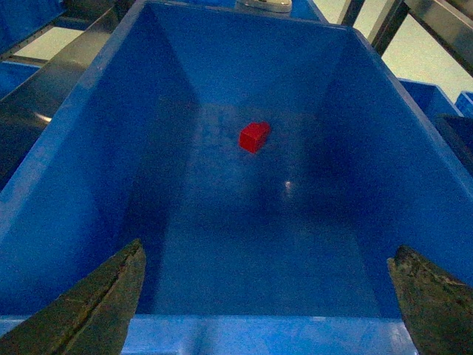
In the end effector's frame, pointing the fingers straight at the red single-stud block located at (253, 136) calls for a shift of 0.2 inches to the right and 4.1 inches down.
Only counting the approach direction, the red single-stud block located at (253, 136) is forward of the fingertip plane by 14.9 inches.
